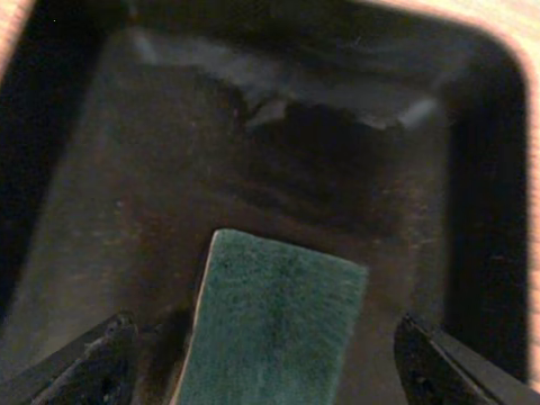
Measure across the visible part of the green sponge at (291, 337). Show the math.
Actual size ~ 6.2 cm
Edge pixels: (194, 315), (344, 350)
Size in the image = sqrt((344 - 194)**2 + (350 - 315)**2) = 154 px
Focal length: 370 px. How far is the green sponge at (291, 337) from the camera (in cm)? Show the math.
Distance = focal length * actual size / size in the image = 370 * 6.2 / 154 = 14.9 cm
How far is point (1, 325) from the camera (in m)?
0.135
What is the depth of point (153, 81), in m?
0.168
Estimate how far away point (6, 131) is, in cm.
12.5
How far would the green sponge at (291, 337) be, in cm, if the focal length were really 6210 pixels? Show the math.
Distance = focal length * actual size / size in the image = 6210 * 6.2 / 154 = 250.0 cm
